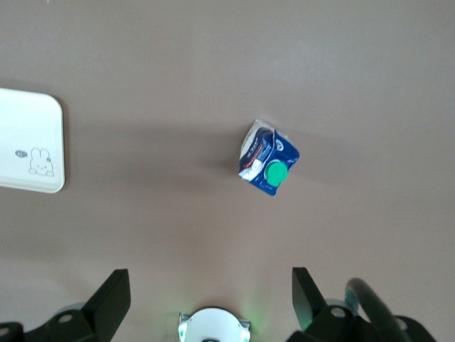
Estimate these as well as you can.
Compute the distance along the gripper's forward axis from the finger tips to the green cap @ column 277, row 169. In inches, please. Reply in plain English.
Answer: Measured along the approach axis, the fingertips are short of the green cap @ column 277, row 169 by 9.1 in.
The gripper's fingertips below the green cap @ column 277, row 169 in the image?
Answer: Yes.
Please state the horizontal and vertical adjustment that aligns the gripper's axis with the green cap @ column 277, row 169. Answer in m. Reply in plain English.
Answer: The in-plane displacement from the gripper axis to the green cap @ column 277, row 169 amounts to 0.081 m right and 0.037 m up.
